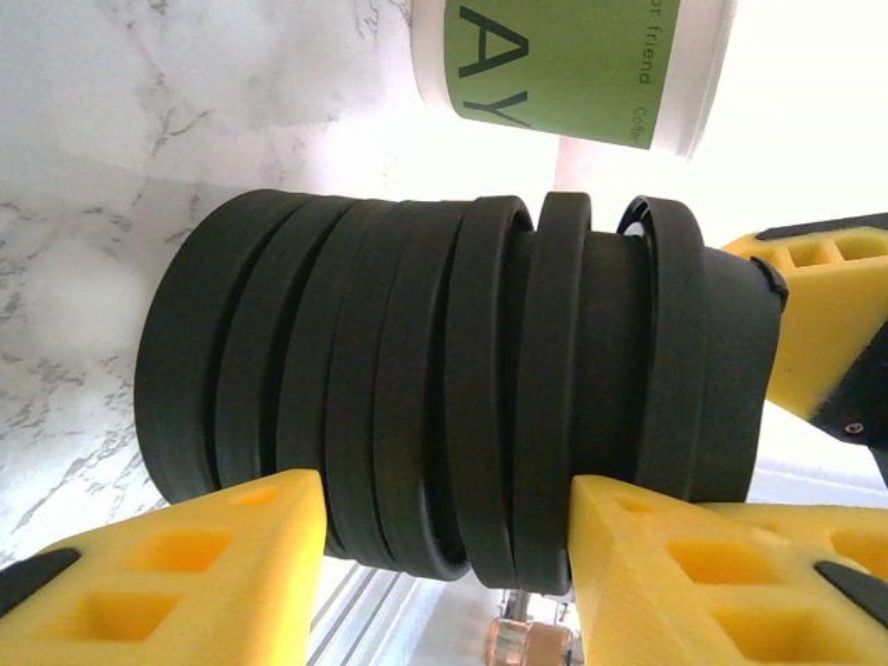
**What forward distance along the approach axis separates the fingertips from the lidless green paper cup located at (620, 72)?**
Around 14 centimetres forward.

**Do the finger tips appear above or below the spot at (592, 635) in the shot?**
In the shot, the finger tips are above the spot at (592, 635).

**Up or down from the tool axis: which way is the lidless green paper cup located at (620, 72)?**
Go up.

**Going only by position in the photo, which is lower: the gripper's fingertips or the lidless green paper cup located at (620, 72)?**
The gripper's fingertips are lower in the photo.

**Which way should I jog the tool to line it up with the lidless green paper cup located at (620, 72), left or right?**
Right, I think.

